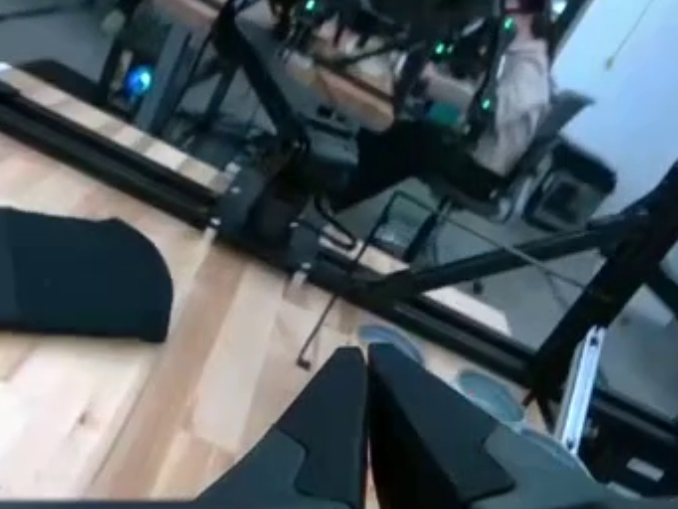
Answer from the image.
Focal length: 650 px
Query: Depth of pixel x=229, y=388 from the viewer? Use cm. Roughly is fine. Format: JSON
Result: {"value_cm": 50}
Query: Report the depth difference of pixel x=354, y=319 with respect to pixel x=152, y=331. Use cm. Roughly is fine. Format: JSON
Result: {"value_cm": 21}
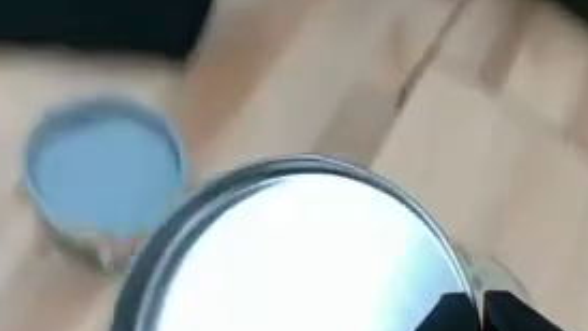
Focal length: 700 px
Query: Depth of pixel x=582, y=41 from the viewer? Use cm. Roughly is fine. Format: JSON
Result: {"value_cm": 51}
